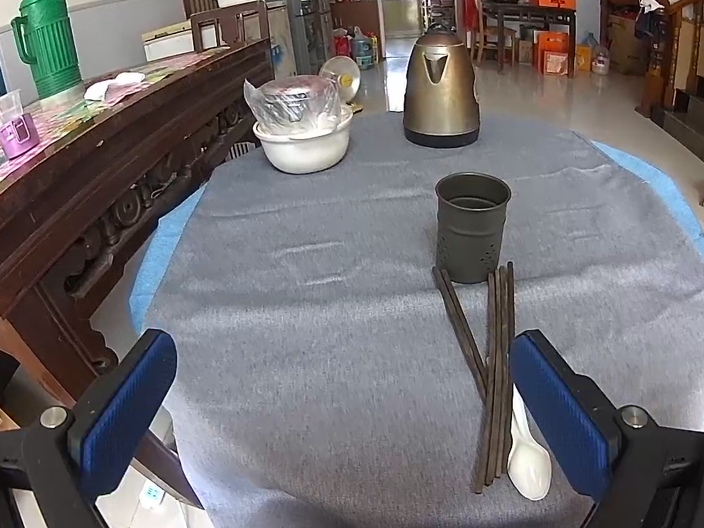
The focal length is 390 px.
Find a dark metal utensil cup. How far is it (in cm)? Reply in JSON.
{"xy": [472, 227], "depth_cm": 37.0}
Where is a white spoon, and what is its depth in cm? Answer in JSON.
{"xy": [526, 460], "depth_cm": 22.9}
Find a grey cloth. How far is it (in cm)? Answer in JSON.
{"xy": [316, 332], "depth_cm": 37.2}
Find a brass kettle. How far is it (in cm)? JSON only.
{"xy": [439, 94], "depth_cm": 66.0}
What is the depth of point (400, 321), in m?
0.374
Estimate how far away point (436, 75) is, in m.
0.647
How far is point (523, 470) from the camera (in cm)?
22.4
